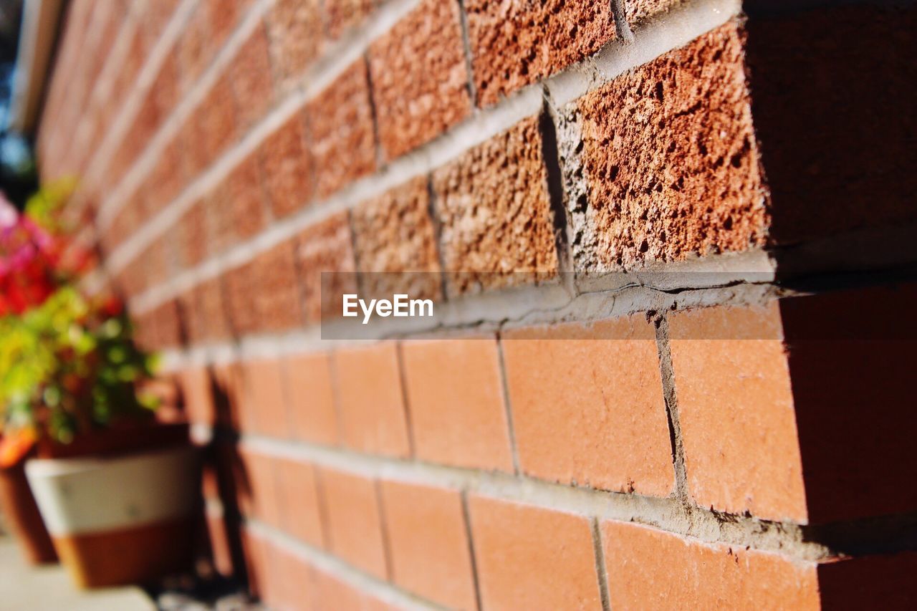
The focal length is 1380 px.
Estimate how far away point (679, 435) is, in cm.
42.5
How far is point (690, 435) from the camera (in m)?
0.421
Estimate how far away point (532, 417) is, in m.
0.499
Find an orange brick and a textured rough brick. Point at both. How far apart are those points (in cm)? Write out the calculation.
Orange brick: at (754, 412), depth ≈ 39.7 cm
Textured rough brick: at (671, 160), depth ≈ 41.4 cm
Gap across the image ≈ 7.7 cm
Depth gap = 41.4 - 39.7 = 1.7 cm
Straight-line distance = √(gap across the image² + depth gap²) = √(7.7² + 1.7²) = 7.9 cm
